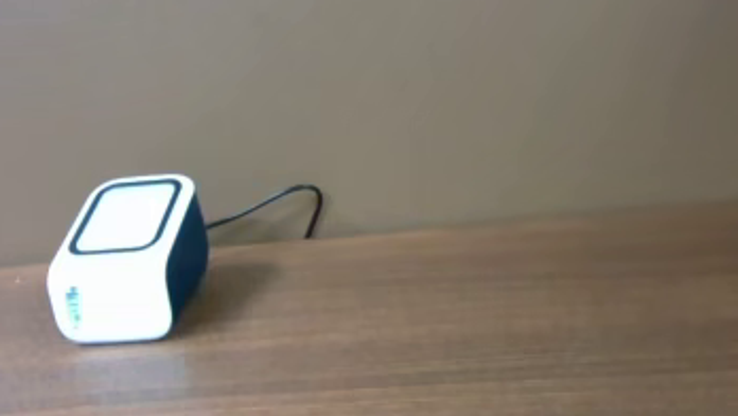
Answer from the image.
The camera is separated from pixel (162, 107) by 62.7 centimetres.
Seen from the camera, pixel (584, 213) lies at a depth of 61.9 centimetres.
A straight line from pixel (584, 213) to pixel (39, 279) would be 49.7 centimetres long.
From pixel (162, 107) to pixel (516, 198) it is 32.2 centimetres.
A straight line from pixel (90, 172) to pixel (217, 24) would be 18.6 centimetres long.
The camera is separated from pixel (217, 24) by 59.4 centimetres.
